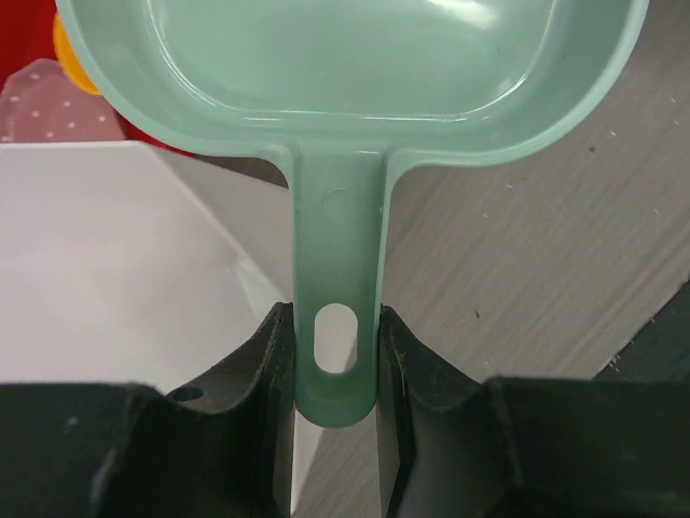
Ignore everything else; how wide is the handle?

0.9 inches

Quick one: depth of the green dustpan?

4.5 inches

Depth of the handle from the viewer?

4.2 inches

